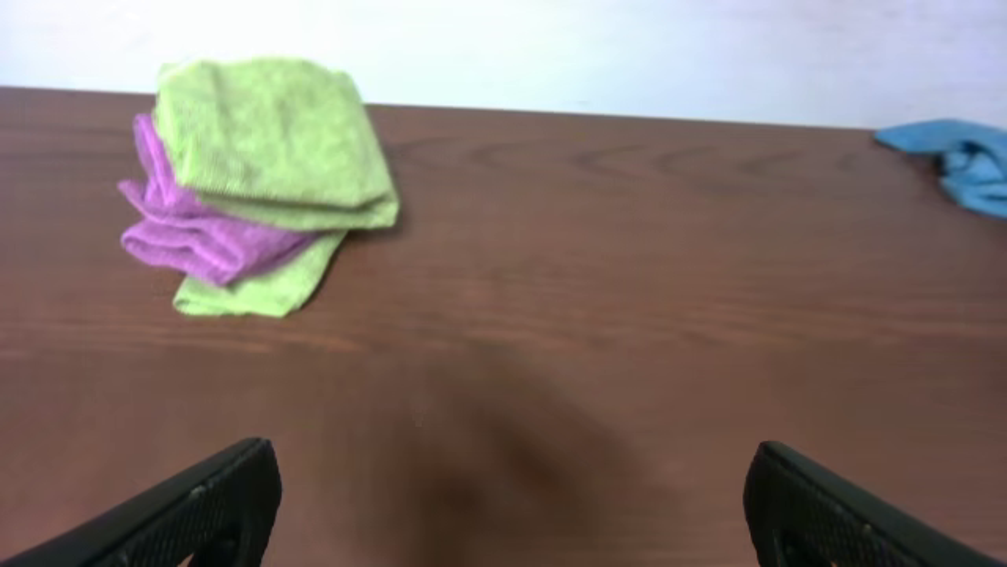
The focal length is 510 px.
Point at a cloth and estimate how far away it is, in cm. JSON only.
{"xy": [263, 125], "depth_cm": 35.3}
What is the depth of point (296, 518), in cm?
28.5
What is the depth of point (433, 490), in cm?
30.4
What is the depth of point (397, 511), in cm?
29.5
